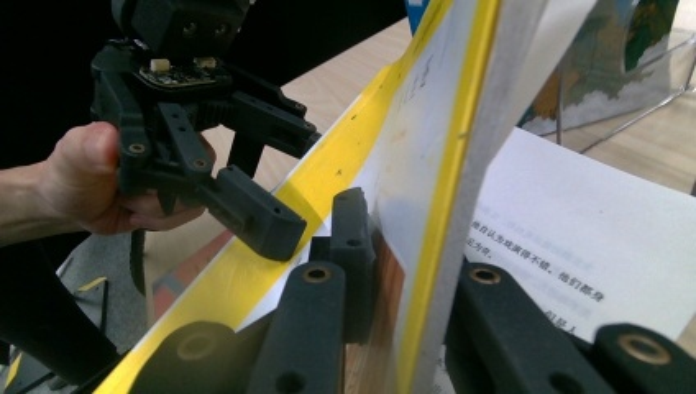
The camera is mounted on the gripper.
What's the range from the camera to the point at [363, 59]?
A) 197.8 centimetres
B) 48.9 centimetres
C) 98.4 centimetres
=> B
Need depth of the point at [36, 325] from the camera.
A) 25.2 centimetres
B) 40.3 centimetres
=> B
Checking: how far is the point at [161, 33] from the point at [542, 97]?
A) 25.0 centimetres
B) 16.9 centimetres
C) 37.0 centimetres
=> A
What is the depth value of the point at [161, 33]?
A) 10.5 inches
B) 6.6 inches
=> B
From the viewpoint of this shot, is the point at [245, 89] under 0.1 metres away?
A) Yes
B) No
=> B
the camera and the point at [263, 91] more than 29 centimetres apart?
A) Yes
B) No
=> B
